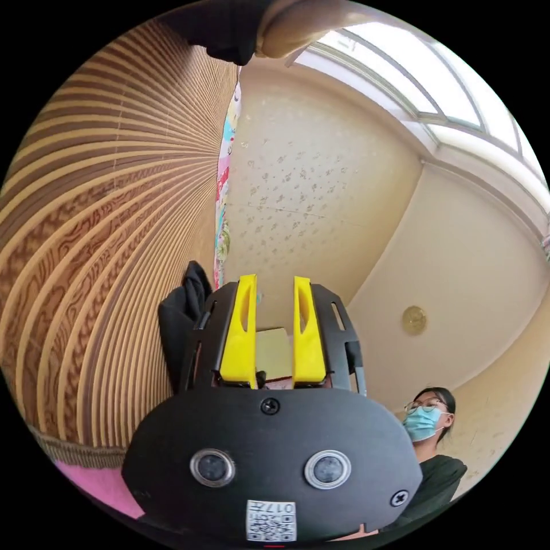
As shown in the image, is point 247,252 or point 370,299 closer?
point 247,252

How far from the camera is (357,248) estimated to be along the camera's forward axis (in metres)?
2.550

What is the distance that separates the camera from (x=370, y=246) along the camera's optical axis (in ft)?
8.465

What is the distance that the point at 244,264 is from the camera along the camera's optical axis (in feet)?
7.320

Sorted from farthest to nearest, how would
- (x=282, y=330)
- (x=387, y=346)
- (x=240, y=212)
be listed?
1. (x=282, y=330)
2. (x=387, y=346)
3. (x=240, y=212)

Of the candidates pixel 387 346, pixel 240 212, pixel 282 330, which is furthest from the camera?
pixel 282 330

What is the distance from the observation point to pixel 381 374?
2501mm

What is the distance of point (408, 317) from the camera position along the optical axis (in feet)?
7.350

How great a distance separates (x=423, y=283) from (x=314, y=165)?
8.108 feet

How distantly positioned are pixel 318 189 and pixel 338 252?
113.7cm

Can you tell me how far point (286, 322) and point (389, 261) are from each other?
8.239ft

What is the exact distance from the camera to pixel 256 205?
1688mm

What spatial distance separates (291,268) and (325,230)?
759 millimetres

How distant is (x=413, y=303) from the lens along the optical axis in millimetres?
2181

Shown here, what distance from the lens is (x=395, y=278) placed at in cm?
258.3

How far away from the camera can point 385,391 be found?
7.594 feet

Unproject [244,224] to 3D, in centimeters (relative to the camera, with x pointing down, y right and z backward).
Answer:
(-66.7, -40.4, -182.4)

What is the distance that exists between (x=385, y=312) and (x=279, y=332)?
7.475 feet

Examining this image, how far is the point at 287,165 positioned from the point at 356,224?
135.0 centimetres

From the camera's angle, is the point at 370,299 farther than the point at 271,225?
Yes

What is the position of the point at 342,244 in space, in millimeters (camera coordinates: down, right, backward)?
(-575, 1019, -2407)

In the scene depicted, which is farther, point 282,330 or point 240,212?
point 282,330

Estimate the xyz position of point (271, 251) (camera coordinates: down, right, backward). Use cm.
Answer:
(-40.3, -9.1, -218.6)
